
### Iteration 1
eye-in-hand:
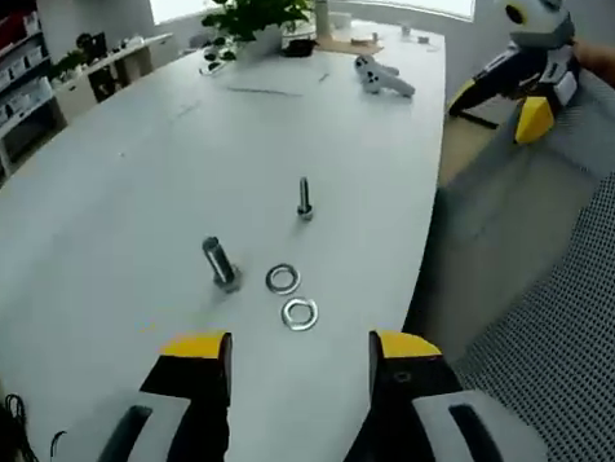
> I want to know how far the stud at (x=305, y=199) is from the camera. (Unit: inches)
Approximately 12.5 in.
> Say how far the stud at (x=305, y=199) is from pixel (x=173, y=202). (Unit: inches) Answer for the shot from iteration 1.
Approximately 8.1 in.

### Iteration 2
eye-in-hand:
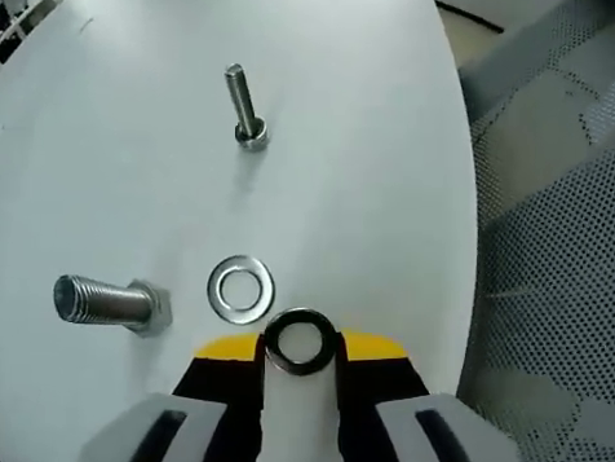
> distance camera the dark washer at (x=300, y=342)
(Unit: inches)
Approximately 5.3 in.

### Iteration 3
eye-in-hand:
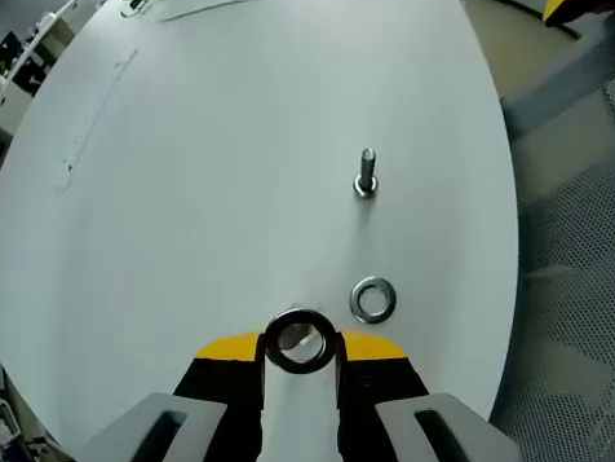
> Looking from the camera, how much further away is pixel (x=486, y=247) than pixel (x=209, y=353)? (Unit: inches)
Approximately 4.5 in.
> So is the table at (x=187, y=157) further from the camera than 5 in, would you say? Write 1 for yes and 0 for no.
1
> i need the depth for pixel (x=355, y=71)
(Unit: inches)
Approximately 10.3 in.

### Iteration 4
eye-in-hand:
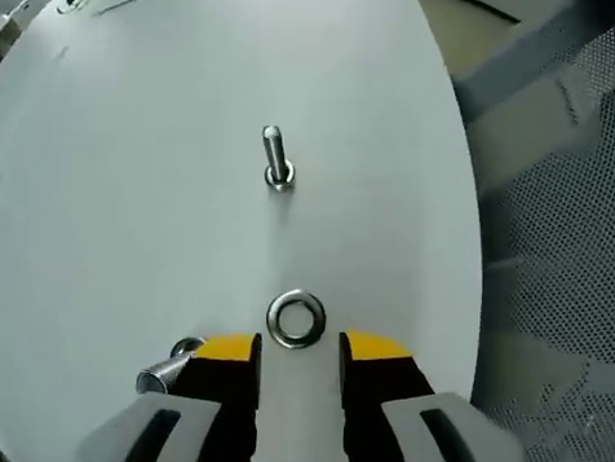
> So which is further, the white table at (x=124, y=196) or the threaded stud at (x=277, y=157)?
The white table.
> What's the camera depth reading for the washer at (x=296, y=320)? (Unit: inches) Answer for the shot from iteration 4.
Approximately 6.6 in.

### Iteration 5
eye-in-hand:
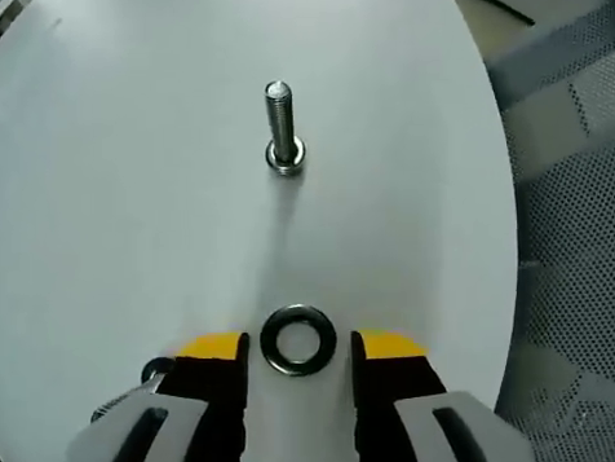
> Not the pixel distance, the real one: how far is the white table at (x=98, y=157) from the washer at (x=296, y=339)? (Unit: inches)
Approximately 6.9 in.
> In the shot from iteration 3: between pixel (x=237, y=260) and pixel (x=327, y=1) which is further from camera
Pixel (x=327, y=1).

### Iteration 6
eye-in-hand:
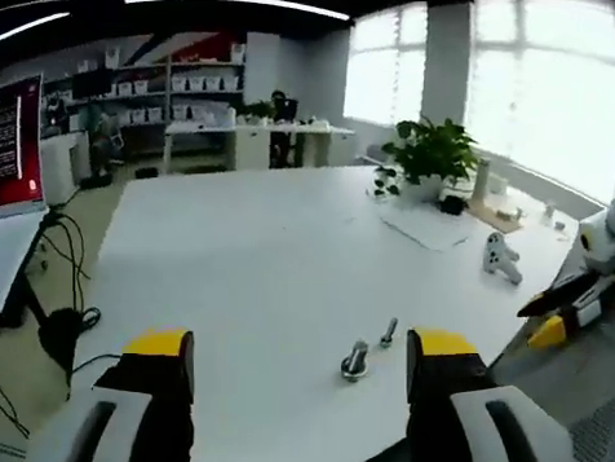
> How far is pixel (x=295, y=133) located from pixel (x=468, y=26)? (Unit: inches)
Approximately 121.1 in.
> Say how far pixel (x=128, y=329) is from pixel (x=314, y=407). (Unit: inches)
Approximately 12.6 in.
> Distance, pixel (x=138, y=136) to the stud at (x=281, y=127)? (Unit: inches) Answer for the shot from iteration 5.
Approximately 4.4 in.
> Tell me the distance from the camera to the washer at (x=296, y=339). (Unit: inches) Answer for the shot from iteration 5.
Approximately 5.1 in.
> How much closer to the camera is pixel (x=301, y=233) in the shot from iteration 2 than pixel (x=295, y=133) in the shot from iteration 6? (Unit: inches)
160.1 in.
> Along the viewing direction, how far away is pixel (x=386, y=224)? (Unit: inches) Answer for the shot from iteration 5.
Approximately 5.6 in.
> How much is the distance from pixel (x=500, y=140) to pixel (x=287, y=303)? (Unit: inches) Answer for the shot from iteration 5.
Approximately 7.1 in.
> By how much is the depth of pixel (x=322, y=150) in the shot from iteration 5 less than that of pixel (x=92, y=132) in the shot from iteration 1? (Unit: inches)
17.4 in.
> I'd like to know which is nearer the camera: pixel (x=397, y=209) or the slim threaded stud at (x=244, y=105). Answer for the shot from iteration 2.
The slim threaded stud at (x=244, y=105).
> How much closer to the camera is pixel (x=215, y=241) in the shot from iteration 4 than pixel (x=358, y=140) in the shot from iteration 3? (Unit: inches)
2.5 in.
